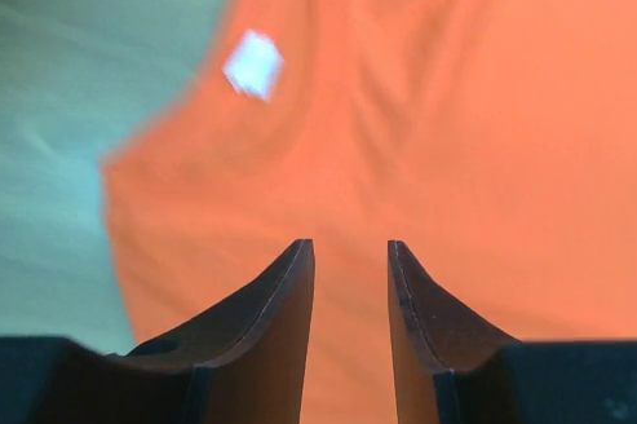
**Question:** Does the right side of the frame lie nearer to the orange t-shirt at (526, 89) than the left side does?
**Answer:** yes

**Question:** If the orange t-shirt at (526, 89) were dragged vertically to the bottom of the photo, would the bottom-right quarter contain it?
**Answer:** yes

